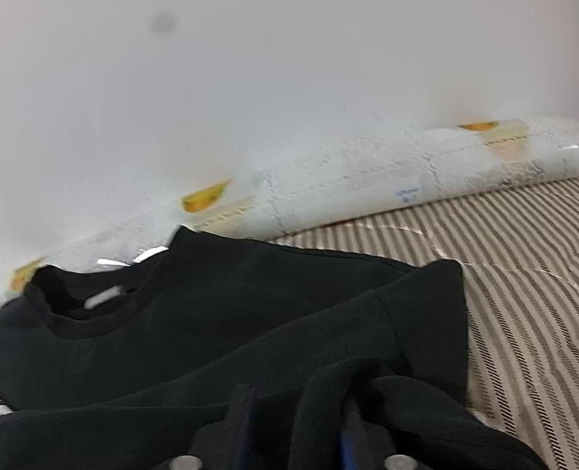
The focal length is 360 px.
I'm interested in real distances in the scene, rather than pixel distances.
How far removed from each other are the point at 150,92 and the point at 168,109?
0.02 metres

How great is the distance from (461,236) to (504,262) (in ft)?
0.13

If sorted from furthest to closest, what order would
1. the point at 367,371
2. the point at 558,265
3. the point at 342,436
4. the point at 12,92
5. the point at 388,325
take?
the point at 12,92, the point at 558,265, the point at 388,325, the point at 367,371, the point at 342,436

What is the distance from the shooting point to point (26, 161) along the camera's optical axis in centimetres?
28.8

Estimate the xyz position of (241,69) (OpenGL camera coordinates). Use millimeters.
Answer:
(-39, 140, -279)

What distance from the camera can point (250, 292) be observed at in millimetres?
219

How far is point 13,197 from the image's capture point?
304mm

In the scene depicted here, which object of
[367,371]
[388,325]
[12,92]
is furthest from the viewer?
[12,92]

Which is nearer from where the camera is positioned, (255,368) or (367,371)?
(367,371)

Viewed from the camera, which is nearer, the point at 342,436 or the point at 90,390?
the point at 342,436

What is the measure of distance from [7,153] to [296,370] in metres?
0.35

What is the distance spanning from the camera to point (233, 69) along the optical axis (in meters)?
0.28

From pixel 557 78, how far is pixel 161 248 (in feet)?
1.38

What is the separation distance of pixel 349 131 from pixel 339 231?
9.4 cm

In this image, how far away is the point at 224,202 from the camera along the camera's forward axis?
302 mm

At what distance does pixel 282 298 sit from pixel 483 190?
19.2 centimetres

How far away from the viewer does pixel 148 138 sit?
0.30 metres

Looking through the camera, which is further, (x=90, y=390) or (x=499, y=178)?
(x=499, y=178)

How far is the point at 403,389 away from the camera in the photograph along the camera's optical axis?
0.350ft

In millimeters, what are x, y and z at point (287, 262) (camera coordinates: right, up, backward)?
(-1, -19, -244)

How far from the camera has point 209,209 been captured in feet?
0.99

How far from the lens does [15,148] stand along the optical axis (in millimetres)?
278

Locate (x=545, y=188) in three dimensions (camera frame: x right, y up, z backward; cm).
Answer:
(22.1, 5.2, -25.9)
